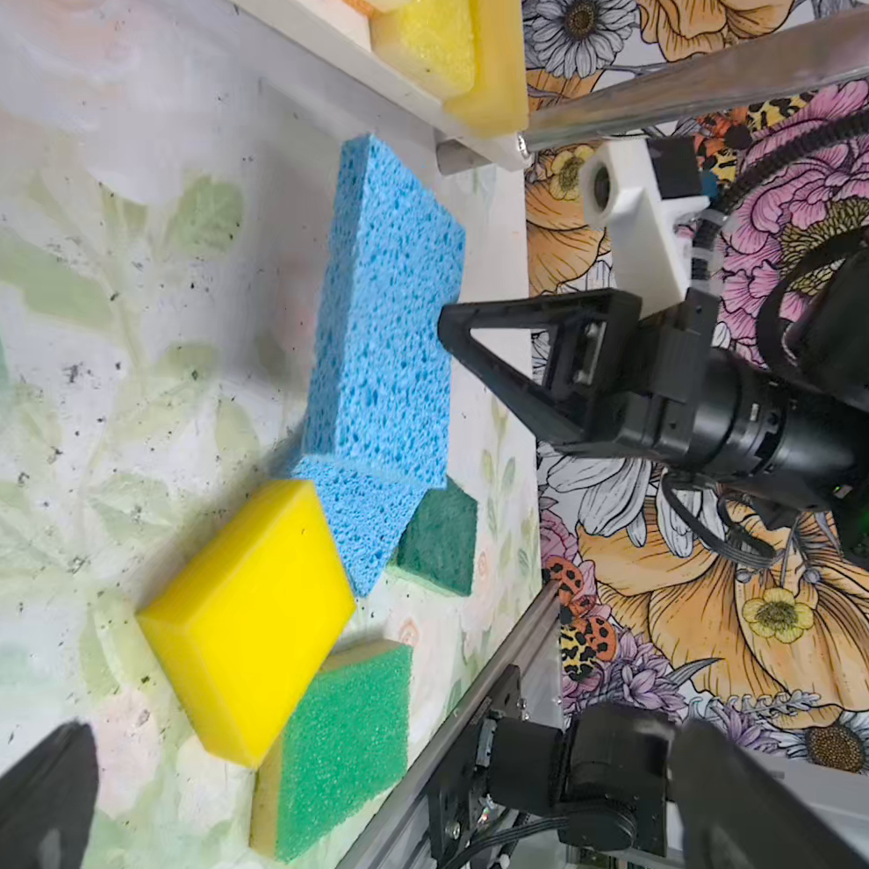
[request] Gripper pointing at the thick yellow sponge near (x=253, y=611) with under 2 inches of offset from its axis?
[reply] Nope.
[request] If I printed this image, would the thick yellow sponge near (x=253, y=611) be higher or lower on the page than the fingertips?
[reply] Higher.
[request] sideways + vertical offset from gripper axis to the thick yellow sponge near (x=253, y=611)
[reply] 2.1 inches left, 2.9 inches down.
